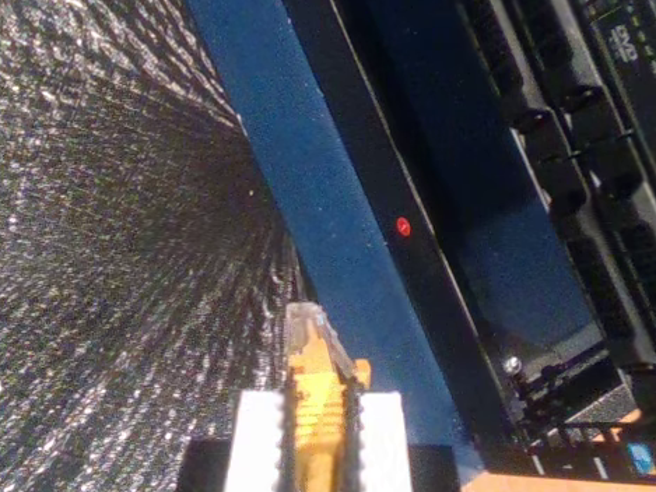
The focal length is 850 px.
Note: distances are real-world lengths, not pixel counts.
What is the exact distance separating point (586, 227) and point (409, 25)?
14.8 cm

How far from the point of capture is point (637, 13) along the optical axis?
30.1cm

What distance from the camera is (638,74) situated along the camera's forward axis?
30.7 cm

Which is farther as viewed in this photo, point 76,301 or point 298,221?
point 298,221

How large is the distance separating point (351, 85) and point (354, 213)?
0.072m

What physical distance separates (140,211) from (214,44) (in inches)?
4.88

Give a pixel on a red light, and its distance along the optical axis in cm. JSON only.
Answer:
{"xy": [402, 228], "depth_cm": 47.5}

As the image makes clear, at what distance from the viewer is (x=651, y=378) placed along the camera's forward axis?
13.87 inches

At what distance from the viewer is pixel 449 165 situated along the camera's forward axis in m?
0.474

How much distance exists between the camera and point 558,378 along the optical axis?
1.658 ft

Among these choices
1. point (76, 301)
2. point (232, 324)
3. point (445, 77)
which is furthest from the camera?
point (445, 77)

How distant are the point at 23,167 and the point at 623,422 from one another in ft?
0.932

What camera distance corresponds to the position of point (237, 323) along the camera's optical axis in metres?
0.398

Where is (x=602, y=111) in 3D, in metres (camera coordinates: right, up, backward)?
(0.104, 0.051, -0.325)

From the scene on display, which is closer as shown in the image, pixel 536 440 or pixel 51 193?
pixel 51 193

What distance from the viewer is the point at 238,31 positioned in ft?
1.552

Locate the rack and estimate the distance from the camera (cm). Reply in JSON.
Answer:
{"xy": [332, 218], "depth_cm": 48.0}

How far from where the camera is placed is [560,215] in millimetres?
358

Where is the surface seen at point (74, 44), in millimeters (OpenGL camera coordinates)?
(-115, 92, -387)
